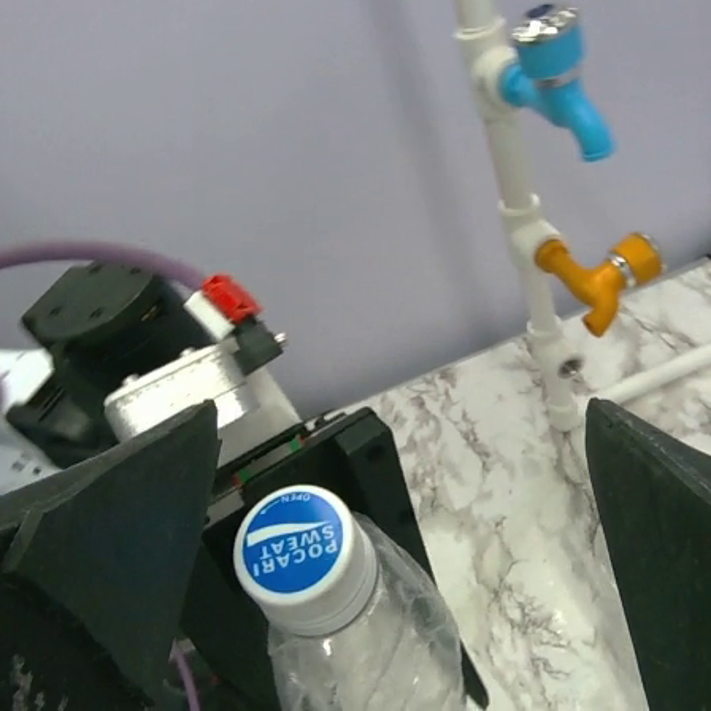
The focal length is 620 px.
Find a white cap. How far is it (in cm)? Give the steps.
Pixel: (303, 559)
Edge pixels: (261, 500), (348, 623)
Size in the image = √((348 - 261)² + (623 - 500)²) = 151 px
Actual size ≈ 3.5 cm
Distance from the camera = focal length · actual size / size in the image = 620 · 3.5 / 151 = 14.4 cm
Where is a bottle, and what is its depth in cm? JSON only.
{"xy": [364, 632], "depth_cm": 14.8}
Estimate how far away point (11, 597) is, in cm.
7.5
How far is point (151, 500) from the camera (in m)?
0.11
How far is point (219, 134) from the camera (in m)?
0.62
